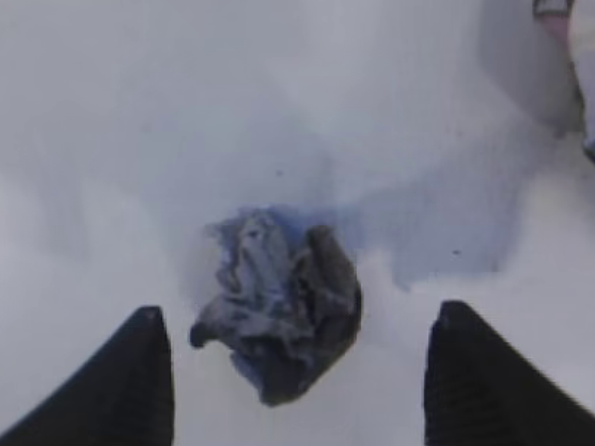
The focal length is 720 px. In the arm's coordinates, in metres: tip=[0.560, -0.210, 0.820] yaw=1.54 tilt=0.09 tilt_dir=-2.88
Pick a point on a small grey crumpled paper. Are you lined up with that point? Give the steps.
Small grey crumpled paper: at (278, 300)
Where the gripper would land: (293, 325)
Offset right in the image ~ -0.003 m
Offset up in the image ~ 0.005 m
Image right, in the arm's axes = (cos(yaw), sin(yaw)) = (cos(1.54), sin(1.54)) = (0.031, 1.000)
Image up, in the arm's axes = (-sin(yaw), cos(yaw)) = (-1.000, 0.031)
Move = offset right * image right + offset up * image up = -0.003 * (0.031, 1.000) + 0.005 * (-1.000, 0.031) = (-0.005, -0.003) m
New position = tip + move = (0.560, -0.210) + (-0.005, -0.003) = (0.555, -0.213) m
Length of the move = sqrt((-0.005)**2 + (-0.003)**2) = 0.006 m
Lined up (within 0.02 m)? 0.006 < 0.02, so yes
